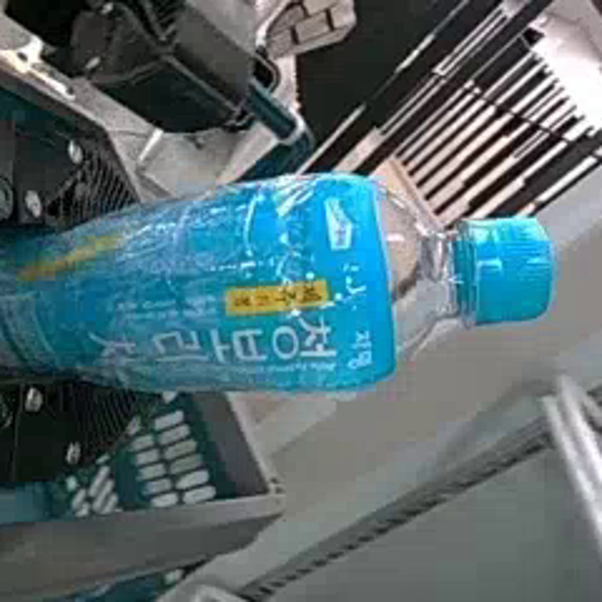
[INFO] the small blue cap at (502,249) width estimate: 2.1 centimetres
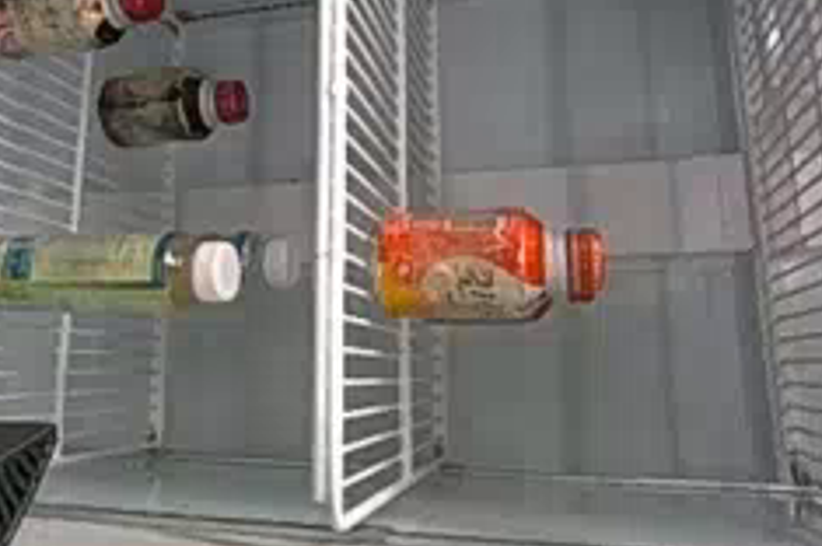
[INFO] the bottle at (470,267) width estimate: 6.3 centimetres
